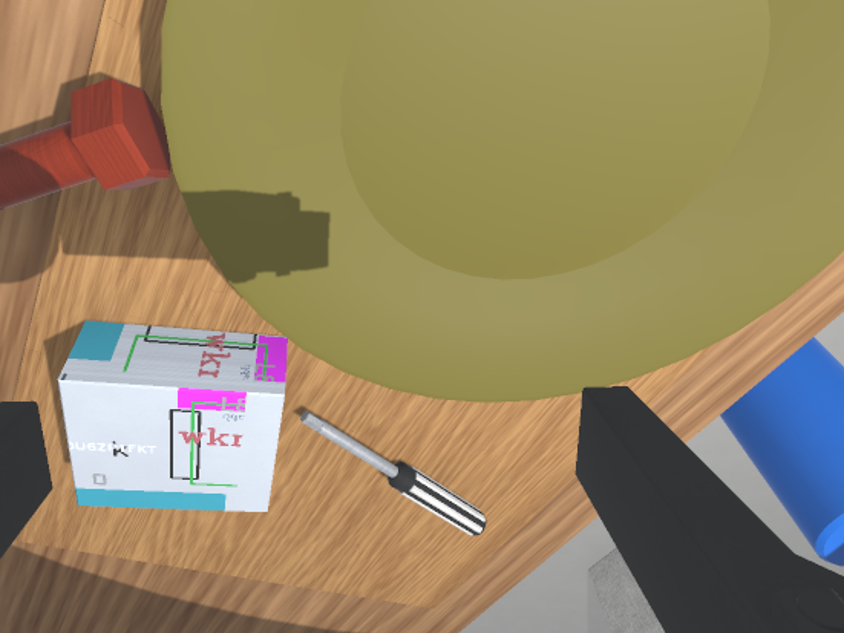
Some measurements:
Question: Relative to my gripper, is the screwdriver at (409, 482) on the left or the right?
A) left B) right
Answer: B) right

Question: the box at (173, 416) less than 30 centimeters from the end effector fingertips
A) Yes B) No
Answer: A) Yes

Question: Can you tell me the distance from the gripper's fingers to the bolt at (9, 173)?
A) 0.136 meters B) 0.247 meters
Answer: A) 0.136 meters

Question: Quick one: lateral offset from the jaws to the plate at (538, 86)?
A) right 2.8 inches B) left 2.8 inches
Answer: A) right 2.8 inches

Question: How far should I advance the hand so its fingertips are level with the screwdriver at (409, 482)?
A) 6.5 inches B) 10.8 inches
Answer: A) 6.5 inches

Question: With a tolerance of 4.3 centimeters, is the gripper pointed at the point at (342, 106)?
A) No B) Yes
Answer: A) No

